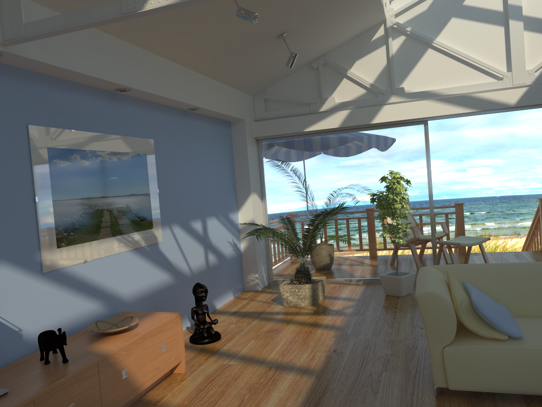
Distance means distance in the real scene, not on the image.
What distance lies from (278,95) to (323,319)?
3073 mm

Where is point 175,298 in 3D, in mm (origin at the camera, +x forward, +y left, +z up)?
(4487, 913, -908)

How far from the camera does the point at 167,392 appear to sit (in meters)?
3.19

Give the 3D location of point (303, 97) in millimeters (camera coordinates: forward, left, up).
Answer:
(6132, -425, 1386)

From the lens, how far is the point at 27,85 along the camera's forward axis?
296 cm

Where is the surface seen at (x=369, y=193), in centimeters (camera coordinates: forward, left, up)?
(538, -113, 11)

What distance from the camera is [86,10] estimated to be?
2386mm

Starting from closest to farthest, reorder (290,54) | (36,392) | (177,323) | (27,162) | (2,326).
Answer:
(36,392), (2,326), (27,162), (177,323), (290,54)

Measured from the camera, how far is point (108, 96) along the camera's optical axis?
3728mm

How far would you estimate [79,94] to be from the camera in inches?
134

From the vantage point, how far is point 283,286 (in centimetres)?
515

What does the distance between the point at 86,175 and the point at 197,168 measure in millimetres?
1769

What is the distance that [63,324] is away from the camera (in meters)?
3.13

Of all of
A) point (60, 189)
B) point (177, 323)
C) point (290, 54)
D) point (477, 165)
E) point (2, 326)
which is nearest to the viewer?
point (2, 326)

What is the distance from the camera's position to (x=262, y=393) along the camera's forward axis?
10.1 ft

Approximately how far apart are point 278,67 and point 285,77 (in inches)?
17.8

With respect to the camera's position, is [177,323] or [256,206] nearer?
[177,323]

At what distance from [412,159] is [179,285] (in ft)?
10.5

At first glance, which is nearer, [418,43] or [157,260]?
[157,260]

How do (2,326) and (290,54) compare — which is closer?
(2,326)

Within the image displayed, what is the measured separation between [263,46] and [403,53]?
187 centimetres

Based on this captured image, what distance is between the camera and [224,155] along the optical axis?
5.80 meters

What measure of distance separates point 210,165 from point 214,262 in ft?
3.62
